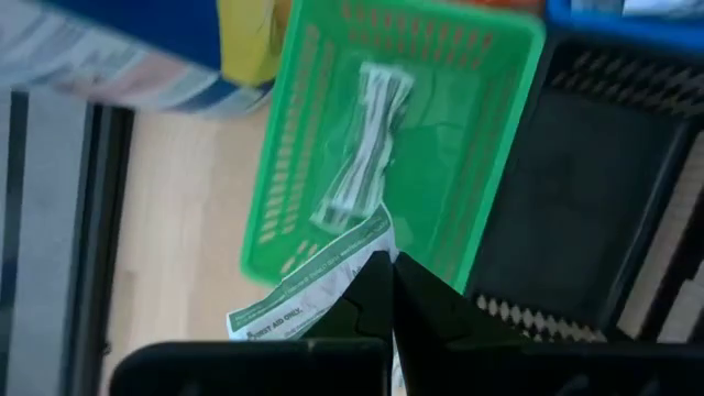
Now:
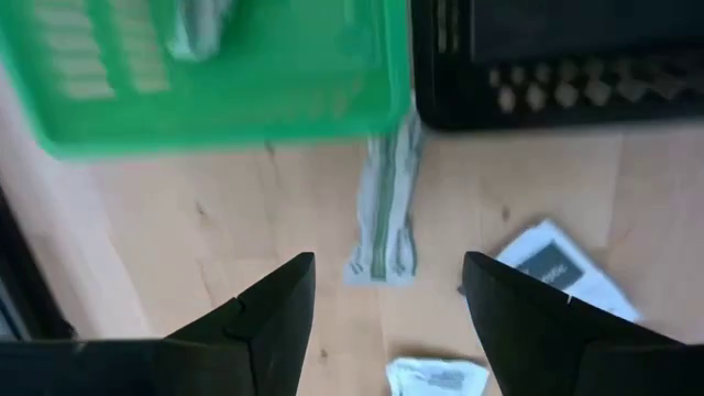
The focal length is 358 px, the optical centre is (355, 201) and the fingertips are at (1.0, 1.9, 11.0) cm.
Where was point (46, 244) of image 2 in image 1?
[131, 280]
